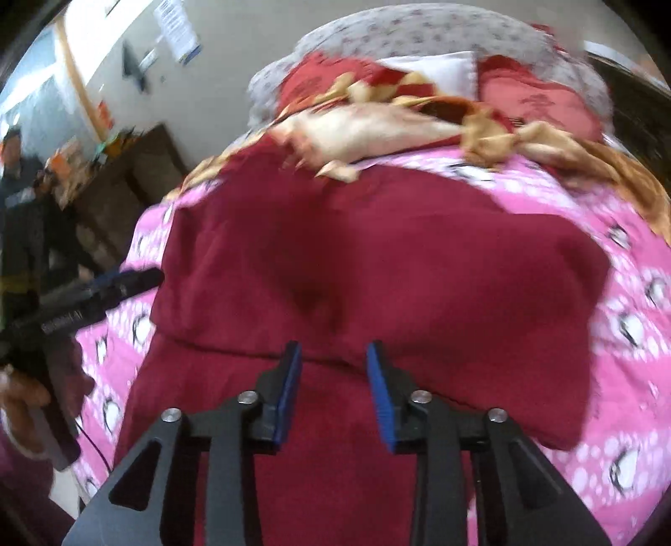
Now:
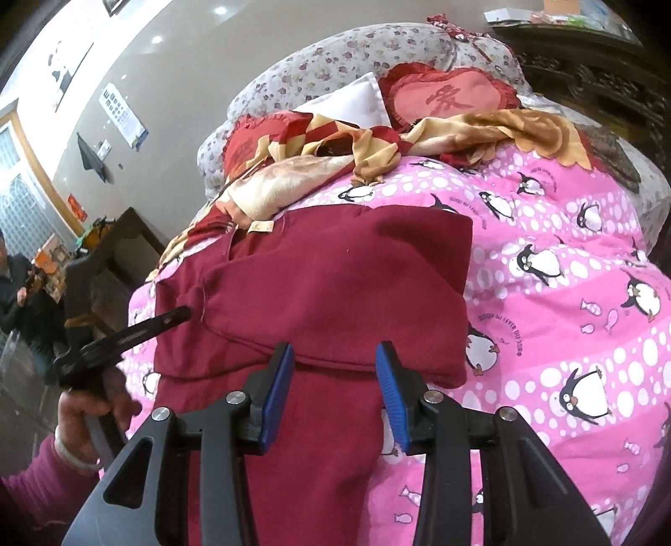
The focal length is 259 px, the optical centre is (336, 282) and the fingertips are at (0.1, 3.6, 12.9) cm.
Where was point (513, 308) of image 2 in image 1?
[601, 366]
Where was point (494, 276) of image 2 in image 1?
[595, 327]
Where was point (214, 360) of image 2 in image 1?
[231, 331]
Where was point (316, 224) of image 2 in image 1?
[424, 195]
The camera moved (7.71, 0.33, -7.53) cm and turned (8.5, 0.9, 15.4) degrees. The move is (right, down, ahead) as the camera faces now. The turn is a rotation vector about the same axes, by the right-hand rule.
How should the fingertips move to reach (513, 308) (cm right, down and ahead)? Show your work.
In image 1: (601, 366)
Lens distortion: too large to triangulate
Depth by eye ~ 18.9 cm
Right of the camera ~ 15.6 cm
Down from the camera ~ 2.2 cm
From the fingertips = (right, down, depth) - fingertips = (15.6, 2.2, 18.9) - (0.1, 3.6, 12.9) = (15.5, -1.4, 6.0) cm
Between the fingers? no
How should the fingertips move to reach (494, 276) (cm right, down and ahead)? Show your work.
In image 1: (595, 327)
Lens distortion: too large to triangulate
Depth by eye ~ 20.3 cm
Right of the camera ~ 14.4 cm
Down from the camera ~ -0.6 cm
From the fingertips = (right, down, depth) - fingertips = (14.4, -0.6, 20.3) - (0.1, 3.6, 12.9) = (14.3, -4.2, 7.4) cm
Between the fingers? no
